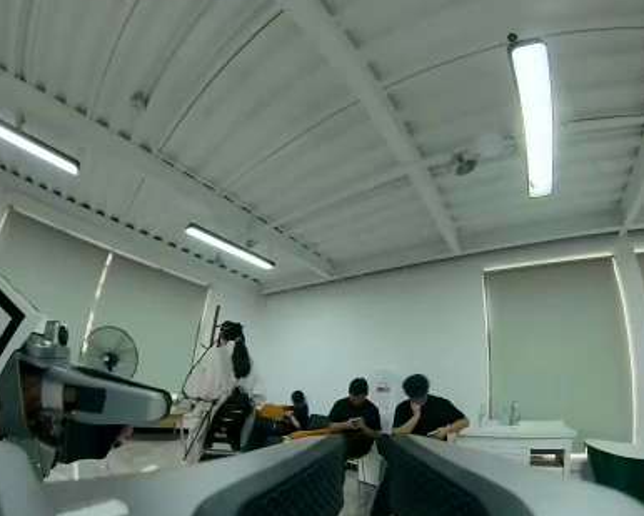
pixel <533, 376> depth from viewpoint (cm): 176.5
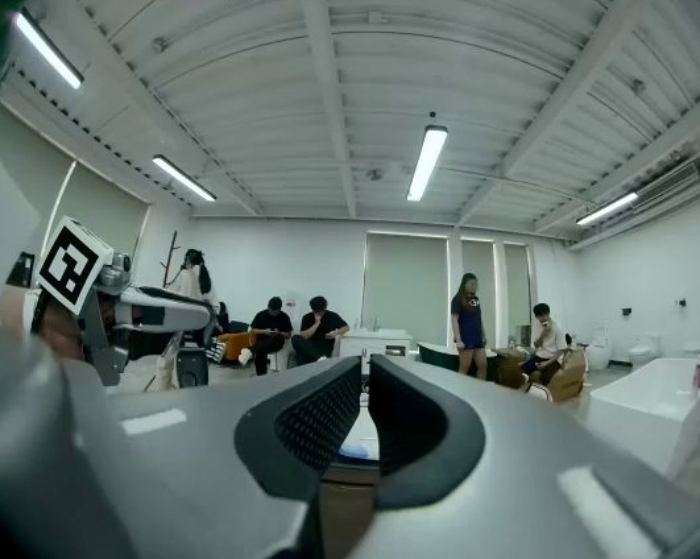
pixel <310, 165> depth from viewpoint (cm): 216.6
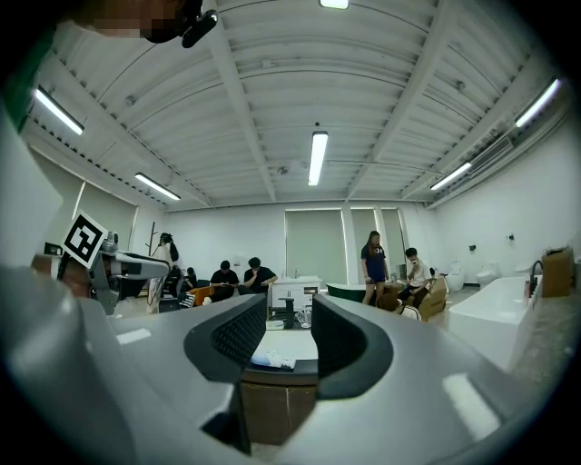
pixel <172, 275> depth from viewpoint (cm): 130.3
